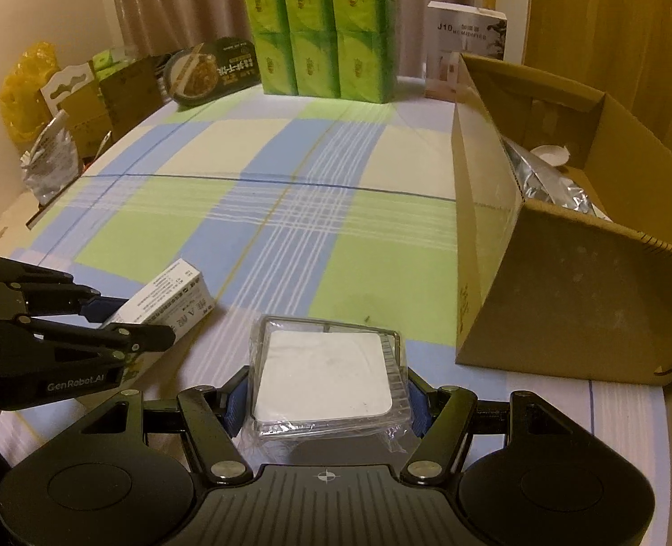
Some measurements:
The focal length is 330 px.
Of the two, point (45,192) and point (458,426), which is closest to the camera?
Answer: Point (458,426).
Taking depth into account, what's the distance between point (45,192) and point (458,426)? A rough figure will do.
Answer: About 134cm.
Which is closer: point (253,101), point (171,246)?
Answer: Point (171,246).
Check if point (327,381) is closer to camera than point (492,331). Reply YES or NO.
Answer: YES.
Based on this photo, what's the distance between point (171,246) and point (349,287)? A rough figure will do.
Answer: About 18cm.
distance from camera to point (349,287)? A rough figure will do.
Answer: About 26cm.
